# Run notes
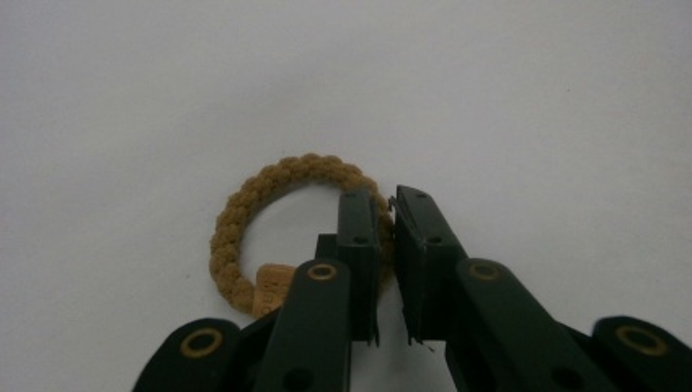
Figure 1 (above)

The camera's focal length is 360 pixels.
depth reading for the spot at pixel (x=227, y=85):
142 millimetres
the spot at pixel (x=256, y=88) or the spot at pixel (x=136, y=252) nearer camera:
the spot at pixel (x=136, y=252)
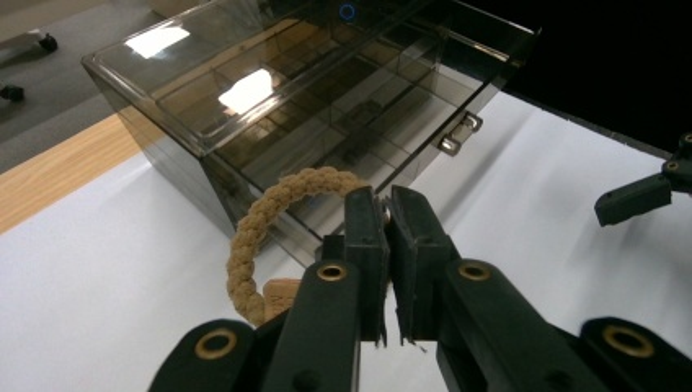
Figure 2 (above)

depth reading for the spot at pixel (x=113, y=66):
229 millimetres
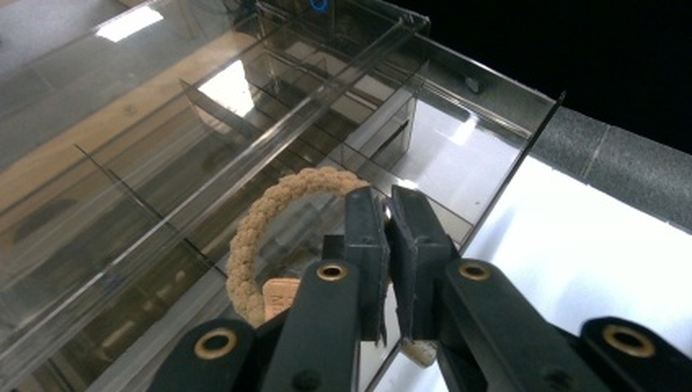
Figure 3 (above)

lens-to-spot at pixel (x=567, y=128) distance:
1084 millimetres
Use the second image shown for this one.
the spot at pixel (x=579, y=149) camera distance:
307 millimetres
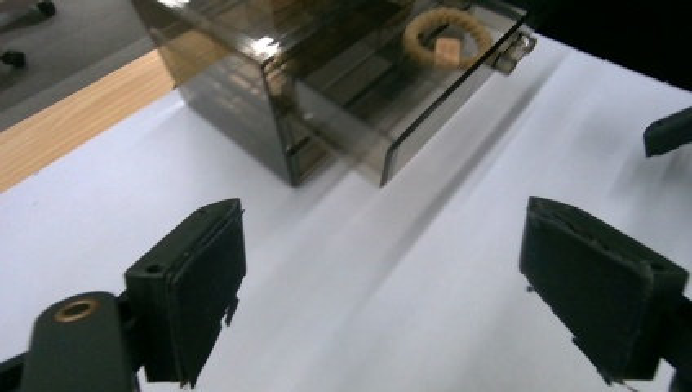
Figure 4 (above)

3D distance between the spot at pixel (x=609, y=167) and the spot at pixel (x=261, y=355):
272 millimetres
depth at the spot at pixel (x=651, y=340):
63 millimetres
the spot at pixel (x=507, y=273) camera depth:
218 millimetres
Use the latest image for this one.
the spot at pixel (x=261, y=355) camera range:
195 millimetres
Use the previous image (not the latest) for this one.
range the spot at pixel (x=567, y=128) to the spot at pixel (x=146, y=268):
1246 millimetres
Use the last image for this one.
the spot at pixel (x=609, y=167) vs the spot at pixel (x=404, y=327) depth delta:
57 millimetres
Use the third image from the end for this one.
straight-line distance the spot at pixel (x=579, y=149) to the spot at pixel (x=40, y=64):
1963 millimetres
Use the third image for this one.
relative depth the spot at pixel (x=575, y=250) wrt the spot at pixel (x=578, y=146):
-828 millimetres
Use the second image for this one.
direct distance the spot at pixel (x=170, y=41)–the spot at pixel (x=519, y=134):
296 millimetres
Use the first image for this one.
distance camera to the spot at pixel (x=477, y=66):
146 millimetres
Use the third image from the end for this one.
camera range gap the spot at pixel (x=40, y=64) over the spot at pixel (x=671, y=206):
1207 millimetres
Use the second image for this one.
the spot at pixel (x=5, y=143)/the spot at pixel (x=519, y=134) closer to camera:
the spot at pixel (x=519, y=134)
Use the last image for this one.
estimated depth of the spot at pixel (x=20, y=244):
233 millimetres
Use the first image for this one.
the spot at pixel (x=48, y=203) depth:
122 millimetres
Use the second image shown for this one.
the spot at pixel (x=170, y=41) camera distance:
254 millimetres
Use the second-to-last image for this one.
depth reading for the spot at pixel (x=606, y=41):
907 millimetres
